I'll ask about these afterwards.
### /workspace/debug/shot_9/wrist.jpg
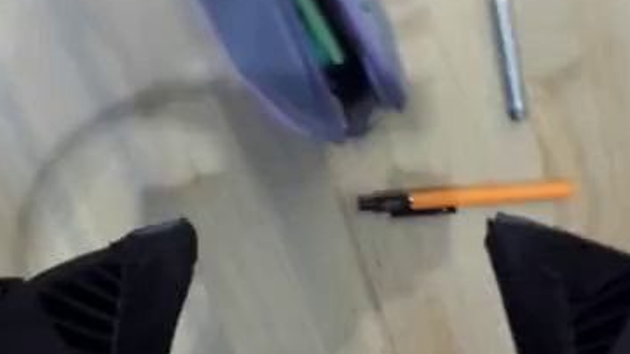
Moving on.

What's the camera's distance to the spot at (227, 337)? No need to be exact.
406 mm.
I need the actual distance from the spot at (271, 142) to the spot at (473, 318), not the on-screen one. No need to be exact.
182 mm.
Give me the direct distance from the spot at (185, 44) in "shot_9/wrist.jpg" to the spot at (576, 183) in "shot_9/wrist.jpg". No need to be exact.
266 mm.
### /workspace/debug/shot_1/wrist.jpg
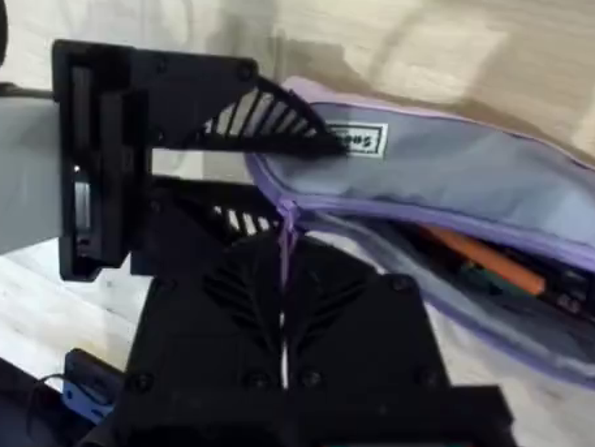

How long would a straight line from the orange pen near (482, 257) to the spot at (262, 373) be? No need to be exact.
169 mm.
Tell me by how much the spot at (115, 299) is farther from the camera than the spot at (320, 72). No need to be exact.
127 mm.
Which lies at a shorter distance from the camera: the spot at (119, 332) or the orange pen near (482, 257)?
The orange pen near (482, 257).
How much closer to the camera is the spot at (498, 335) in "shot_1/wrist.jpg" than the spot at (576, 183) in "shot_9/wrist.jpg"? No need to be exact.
173 mm.
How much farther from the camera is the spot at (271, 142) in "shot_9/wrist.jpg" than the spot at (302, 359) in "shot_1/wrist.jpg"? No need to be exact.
267 mm.
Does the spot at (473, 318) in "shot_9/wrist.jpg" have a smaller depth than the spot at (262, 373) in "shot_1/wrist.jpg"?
No.
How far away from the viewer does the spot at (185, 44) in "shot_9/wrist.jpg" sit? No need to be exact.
372 mm.
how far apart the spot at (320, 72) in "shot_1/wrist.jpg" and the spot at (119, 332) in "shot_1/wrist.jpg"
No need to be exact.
300 mm.
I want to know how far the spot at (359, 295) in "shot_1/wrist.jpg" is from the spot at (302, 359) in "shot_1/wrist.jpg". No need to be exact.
30 mm.
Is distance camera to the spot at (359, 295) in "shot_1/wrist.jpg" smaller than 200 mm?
Yes.
